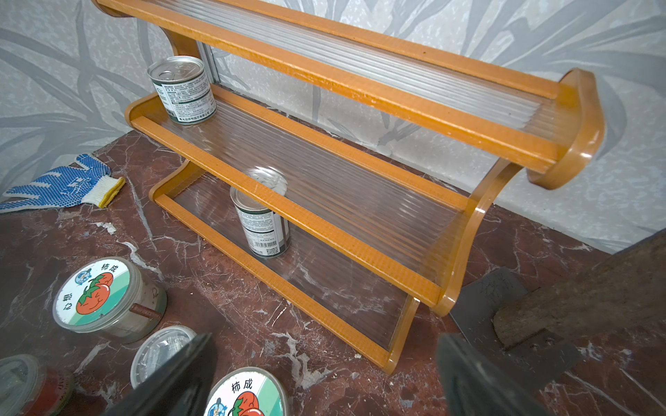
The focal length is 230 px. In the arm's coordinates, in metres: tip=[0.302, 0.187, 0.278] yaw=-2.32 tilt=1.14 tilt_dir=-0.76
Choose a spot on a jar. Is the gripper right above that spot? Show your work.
Jar: at (109, 302)
Where the gripper would land: (320, 390)
Error right in the picture: about -0.252 m
Error up in the picture: about 0.071 m
Picture right, in the arm's axes = (cos(yaw), sin(yaw)) = (cos(-2.32), sin(-2.32)) = (-0.681, -0.732)
Picture up, in the arm's axes = (-sin(yaw), cos(yaw)) = (0.732, -0.681)
Move = error right * picture right + error up * picture up = -0.252 * (-0.681, -0.732) + 0.071 * (0.732, -0.681) = (0.224, 0.136) m
Goal = tip + move = (0.302, 0.187) + (0.224, 0.136) = (0.526, 0.323) m
Length of the move = sqrt(0.224^2 + 0.136^2) = 0.262 m
Lined up (within 0.02 m)? 0.262 >= 0.02, so no
